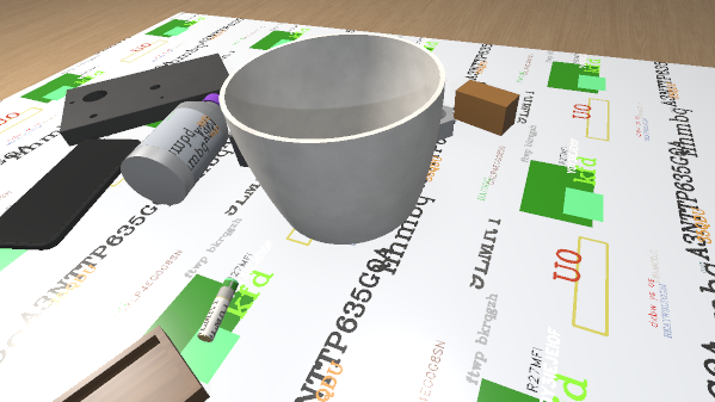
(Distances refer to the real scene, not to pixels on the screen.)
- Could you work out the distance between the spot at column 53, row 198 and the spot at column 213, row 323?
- 9.2 inches
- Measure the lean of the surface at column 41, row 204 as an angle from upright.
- 90°
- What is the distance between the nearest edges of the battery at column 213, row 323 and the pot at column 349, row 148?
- 2.3 inches
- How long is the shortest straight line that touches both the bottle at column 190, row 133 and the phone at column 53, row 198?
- 1.8 inches
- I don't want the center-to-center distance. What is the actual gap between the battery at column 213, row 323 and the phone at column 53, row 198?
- 6.4 inches
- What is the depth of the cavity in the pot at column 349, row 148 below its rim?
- 4.3 inches
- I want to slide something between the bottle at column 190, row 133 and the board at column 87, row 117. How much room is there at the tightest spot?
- 2.0 inches
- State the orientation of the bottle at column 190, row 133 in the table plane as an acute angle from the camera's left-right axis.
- 78°
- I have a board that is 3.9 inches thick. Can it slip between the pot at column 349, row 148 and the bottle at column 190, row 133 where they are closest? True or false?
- false
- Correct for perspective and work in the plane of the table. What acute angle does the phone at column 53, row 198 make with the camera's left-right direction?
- 82°
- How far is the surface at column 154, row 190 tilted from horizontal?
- 90°
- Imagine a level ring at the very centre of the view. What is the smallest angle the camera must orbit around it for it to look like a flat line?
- 44°
